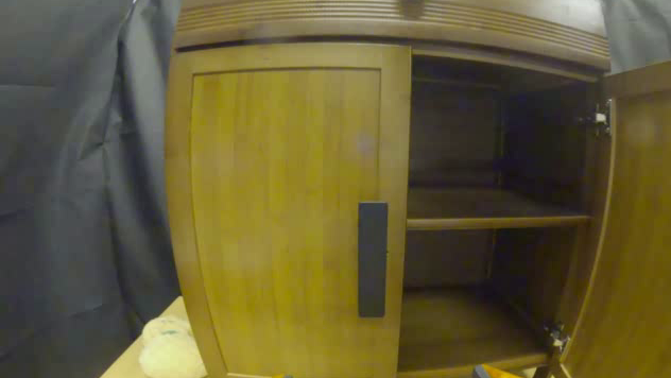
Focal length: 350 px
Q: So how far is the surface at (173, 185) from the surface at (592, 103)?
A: 20.6 inches
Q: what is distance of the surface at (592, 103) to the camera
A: 12.6 inches
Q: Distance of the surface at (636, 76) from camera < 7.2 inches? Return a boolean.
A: False
